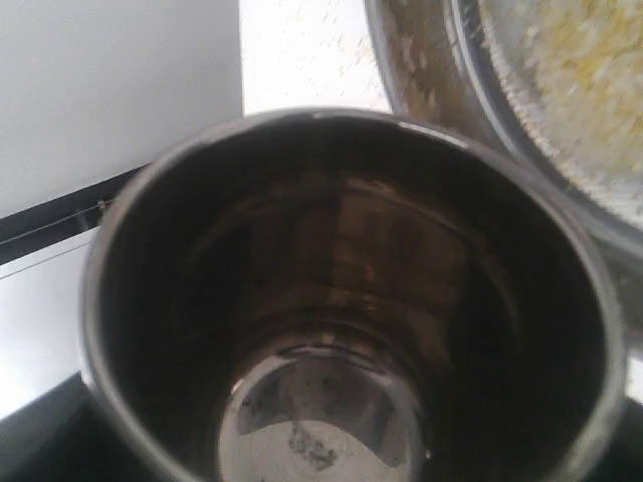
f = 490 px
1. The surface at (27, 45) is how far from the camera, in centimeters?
It's 59.0 centimeters away.
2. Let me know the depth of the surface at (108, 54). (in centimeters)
Somewhere near 62.1 centimeters.
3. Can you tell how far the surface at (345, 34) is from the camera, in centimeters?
Maybe 30.4 centimeters.
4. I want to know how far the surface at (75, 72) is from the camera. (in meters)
It's 0.635 meters away.
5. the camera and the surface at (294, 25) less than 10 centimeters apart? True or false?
false
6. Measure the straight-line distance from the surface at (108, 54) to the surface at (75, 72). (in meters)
0.052 meters or so.
